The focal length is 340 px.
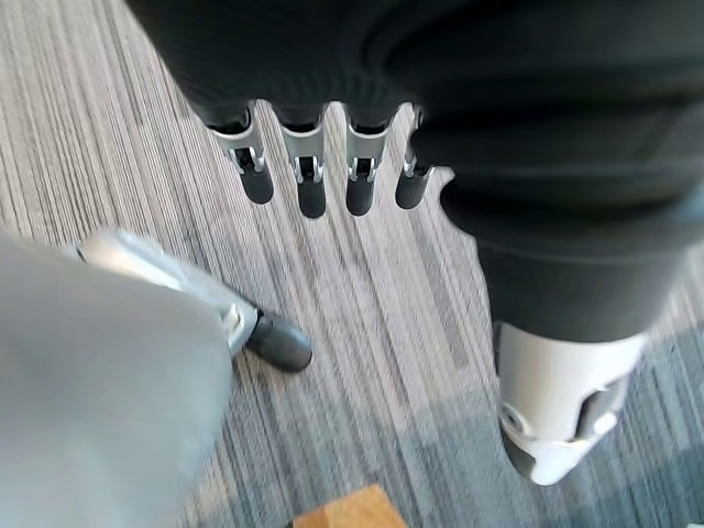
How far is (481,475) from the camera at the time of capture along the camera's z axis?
1.706 ft

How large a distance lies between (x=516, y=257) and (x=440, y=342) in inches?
19.48

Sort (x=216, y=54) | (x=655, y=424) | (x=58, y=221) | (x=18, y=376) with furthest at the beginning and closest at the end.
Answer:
(x=655, y=424) → (x=58, y=221) → (x=18, y=376) → (x=216, y=54)

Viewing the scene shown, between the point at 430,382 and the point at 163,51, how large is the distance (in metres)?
0.52

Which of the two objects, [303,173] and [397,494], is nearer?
[303,173]

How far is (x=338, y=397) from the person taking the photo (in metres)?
0.51

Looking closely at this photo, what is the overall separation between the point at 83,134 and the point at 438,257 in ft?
1.80

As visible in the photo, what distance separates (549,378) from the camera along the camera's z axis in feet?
0.25

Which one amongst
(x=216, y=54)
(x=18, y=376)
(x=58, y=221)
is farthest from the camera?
(x=58, y=221)

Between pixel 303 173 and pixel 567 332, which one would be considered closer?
pixel 567 332

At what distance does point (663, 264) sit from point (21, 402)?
7.98 inches

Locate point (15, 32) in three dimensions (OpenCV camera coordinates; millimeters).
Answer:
(-491, -360, 477)

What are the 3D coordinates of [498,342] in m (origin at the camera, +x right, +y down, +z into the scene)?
(0.034, 0.014, 0.084)

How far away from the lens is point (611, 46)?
4.1 cm

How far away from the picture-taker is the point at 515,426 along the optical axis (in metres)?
0.09

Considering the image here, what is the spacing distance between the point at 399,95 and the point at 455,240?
52.4 centimetres

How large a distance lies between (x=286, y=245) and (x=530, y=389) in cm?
47.6

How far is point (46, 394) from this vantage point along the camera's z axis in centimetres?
14.2

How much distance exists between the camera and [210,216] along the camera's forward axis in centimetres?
50.7

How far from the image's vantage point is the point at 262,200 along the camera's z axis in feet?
0.56

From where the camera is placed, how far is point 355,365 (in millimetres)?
519

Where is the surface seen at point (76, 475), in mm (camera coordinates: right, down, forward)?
(-117, 80, 142)

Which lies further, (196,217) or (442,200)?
(196,217)
